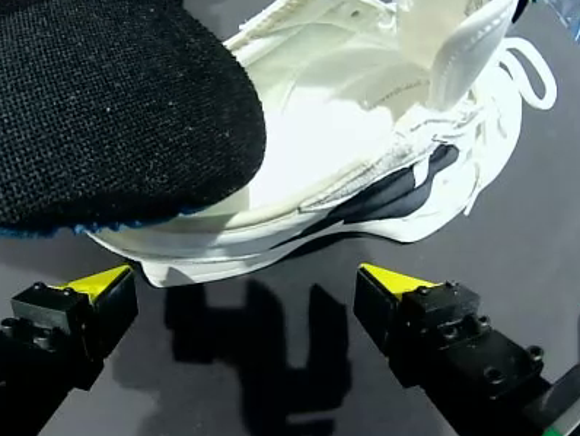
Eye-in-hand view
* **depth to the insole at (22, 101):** 4.2 cm
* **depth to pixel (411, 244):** 18.9 cm
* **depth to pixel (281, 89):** 14.4 cm
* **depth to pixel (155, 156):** 6.6 cm
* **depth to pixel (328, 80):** 15.3 cm
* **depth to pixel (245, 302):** 17.1 cm
